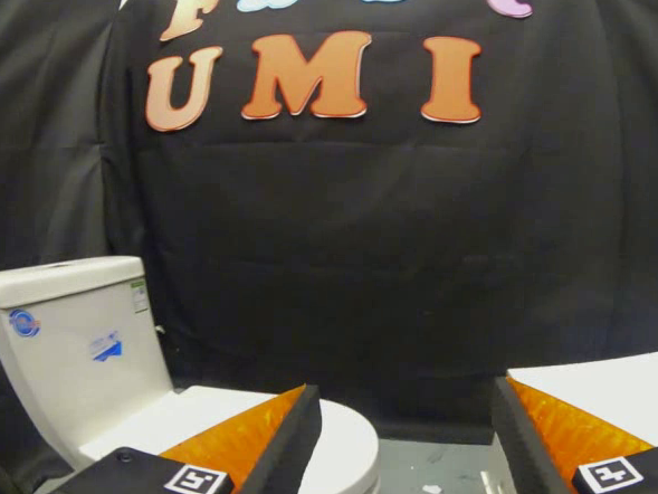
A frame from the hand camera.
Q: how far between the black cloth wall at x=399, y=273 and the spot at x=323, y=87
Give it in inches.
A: 30.7 inches.
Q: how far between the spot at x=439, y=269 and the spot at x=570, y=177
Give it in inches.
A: 22.8 inches.
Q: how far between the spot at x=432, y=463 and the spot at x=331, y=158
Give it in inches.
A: 55.1 inches.
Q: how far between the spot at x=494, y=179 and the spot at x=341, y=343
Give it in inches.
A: 34.1 inches.
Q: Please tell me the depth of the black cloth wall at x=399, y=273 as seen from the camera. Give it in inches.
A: 47.2 inches.
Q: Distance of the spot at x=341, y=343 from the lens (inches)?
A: 51.5 inches.
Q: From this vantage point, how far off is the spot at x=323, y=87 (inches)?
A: 44.6 inches.
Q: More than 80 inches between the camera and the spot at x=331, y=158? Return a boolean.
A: False
